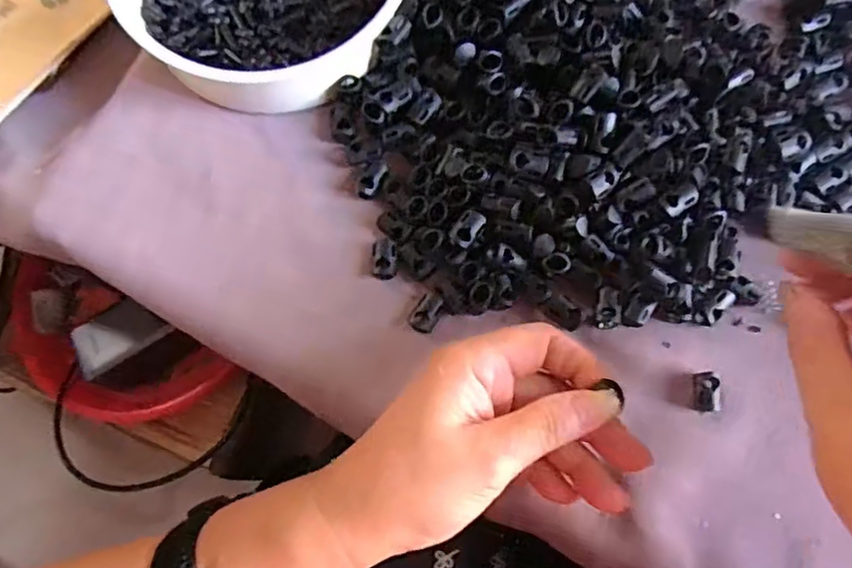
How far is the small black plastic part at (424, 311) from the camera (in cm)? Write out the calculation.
Edges: (438, 295), (416, 331)
Physical size ≈ 2.2 cm
Size in the image = √((438 − 416)² + (331 − 295)²) = 42 px
Focal length ≈ 610 px
Distance = focal length × physical size / size in the image = 610 × 2.2 / 42 = 32.0 cm
